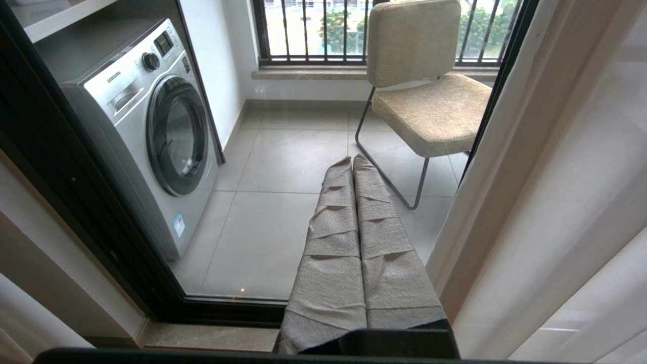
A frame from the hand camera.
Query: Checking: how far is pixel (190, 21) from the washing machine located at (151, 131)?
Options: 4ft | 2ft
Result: 2ft
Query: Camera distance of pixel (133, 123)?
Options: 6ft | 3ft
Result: 3ft
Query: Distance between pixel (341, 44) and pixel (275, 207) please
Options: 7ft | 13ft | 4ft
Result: 4ft
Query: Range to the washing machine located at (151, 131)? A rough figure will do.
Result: 4ft.
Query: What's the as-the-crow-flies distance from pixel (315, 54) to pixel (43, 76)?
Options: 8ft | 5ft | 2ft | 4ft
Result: 5ft
